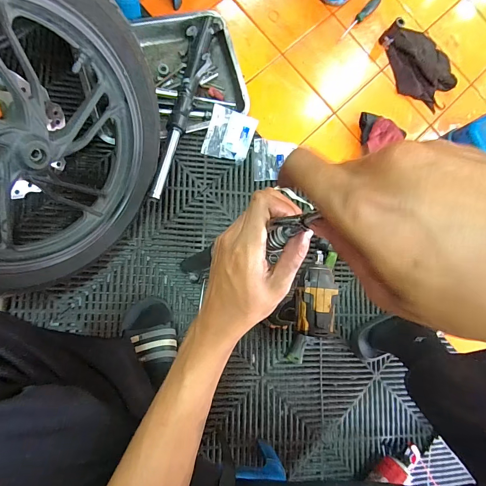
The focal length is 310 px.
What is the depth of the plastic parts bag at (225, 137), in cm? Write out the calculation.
Endpoints: (228, 106), (213, 158)
Real size ≈ 12.5 cm
Size in the image = sqrt((228 - 213)^2 + (158 - 106)^2) = 54 px
Distance = focal length * real size / size in the image = 310 * 12.5 / 54 = 71.8 cm
